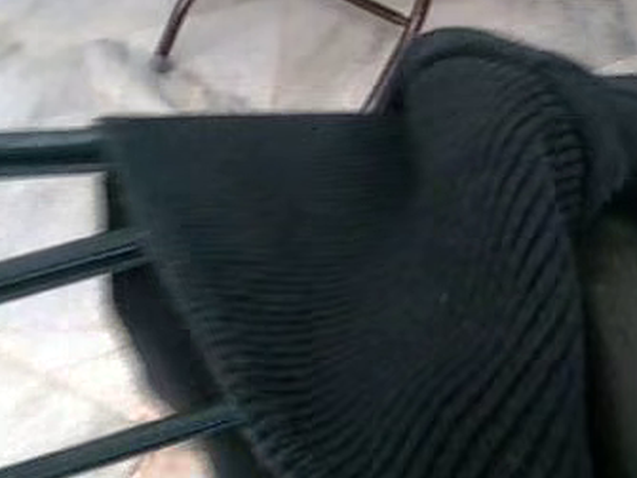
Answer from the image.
In camera coordinates, pixel [375, 132] has a depth of 8.0 cm.
The distance between the lens and pixel [291, 307] is 6.7 cm.
In camera coordinates, pixel [364, 273] has a depth of 6.8 cm.
